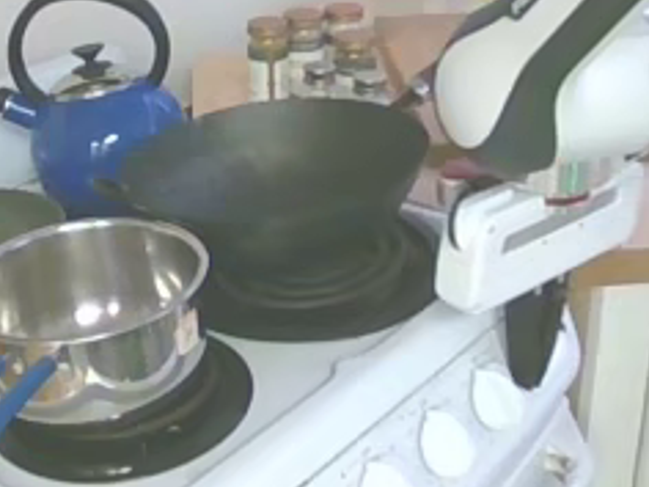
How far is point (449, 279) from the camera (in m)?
0.747
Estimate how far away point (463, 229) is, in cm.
73.5
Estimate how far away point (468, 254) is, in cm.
73.2
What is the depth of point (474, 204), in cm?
73.6
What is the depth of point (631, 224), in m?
0.836
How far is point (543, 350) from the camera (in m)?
0.821
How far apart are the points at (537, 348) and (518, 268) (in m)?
0.092
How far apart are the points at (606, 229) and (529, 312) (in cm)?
8.9
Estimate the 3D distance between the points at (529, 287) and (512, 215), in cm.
7.8
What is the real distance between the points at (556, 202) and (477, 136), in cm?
16.6
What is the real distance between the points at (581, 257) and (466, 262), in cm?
12.8
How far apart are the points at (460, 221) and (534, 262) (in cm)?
8.1
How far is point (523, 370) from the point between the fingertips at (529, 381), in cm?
1.8
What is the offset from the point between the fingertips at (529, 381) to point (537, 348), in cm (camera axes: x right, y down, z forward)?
-0.2, -3.1, -2.5
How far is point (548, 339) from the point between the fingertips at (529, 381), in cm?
4.1
